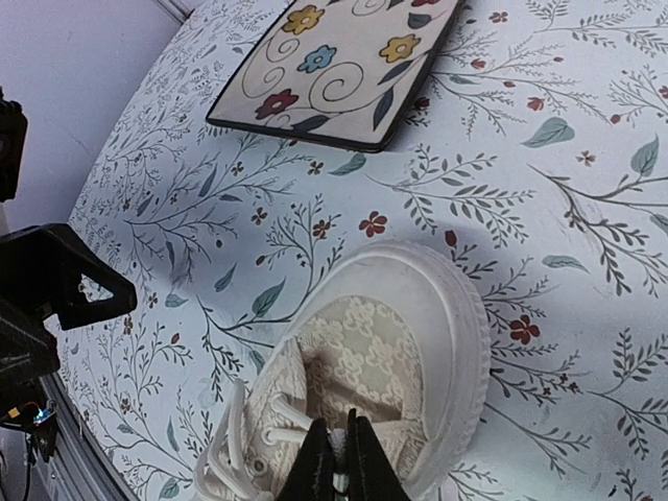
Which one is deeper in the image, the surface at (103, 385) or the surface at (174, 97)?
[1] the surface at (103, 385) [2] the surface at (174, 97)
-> 2
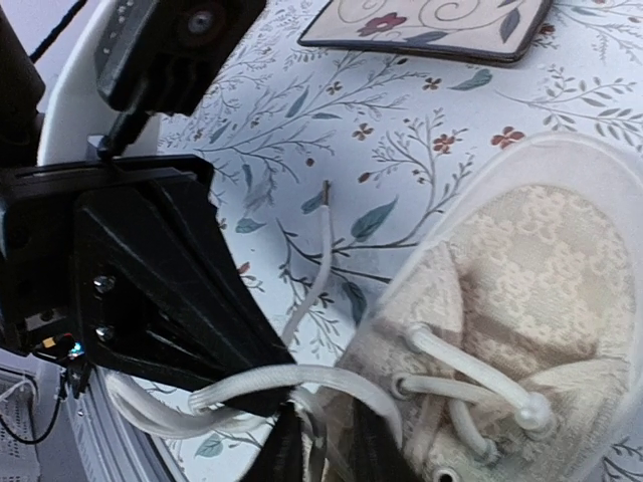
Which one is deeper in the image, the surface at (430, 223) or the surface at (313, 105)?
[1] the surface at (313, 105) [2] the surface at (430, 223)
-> 1
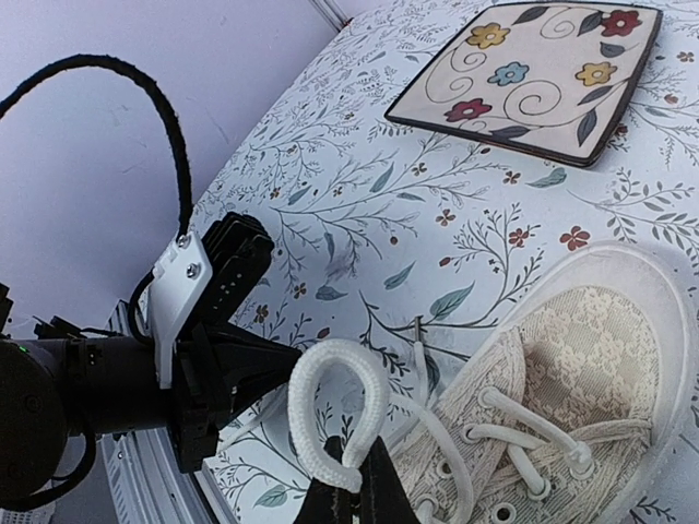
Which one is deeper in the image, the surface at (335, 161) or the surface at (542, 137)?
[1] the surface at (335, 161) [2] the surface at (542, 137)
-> 1
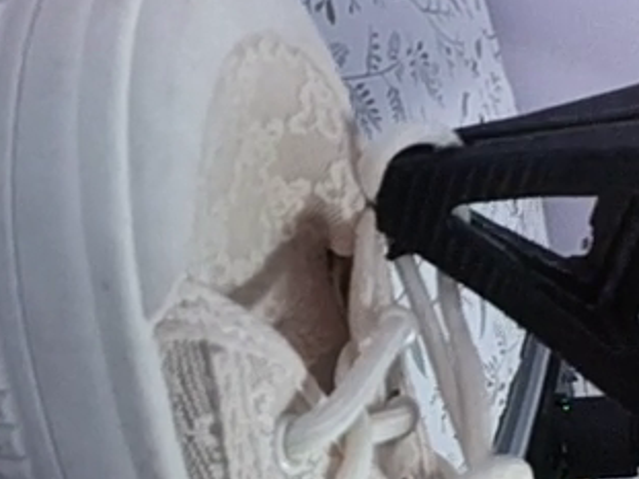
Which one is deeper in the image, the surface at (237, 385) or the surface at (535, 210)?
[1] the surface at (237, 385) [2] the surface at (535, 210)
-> 2
